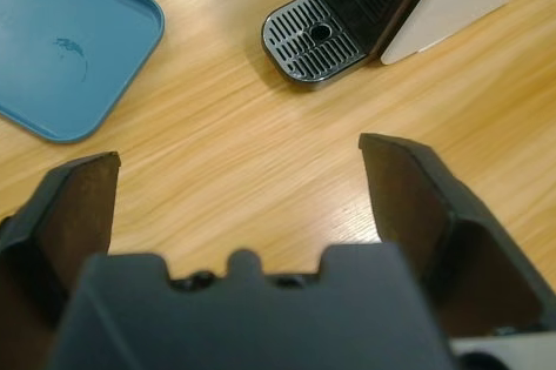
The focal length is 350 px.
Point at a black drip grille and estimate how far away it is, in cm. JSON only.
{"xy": [312, 46], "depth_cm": 31.9}
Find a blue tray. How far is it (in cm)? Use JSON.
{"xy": [37, 34], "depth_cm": 34.1}
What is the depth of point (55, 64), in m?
0.33
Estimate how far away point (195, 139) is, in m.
0.32
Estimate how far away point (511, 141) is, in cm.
32.2
